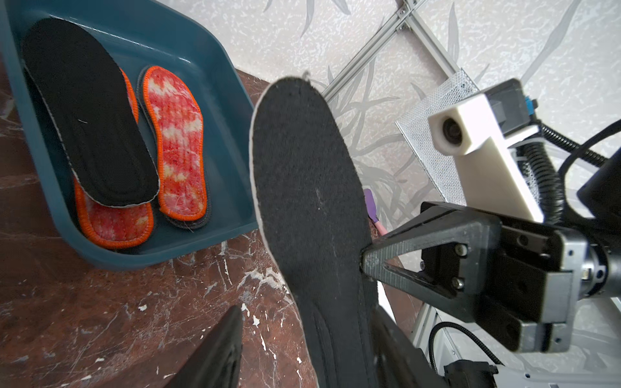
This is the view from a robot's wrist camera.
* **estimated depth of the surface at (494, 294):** 0.139 m.
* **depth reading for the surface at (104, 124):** 0.234 m.
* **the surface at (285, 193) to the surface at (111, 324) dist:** 0.209 m.
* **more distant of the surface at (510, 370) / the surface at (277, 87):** The surface at (510, 370).
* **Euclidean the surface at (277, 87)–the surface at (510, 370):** 0.499 m.
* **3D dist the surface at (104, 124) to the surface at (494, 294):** 0.376 m.
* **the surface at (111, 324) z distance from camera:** 0.192 m.
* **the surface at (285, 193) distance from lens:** 0.116 m.
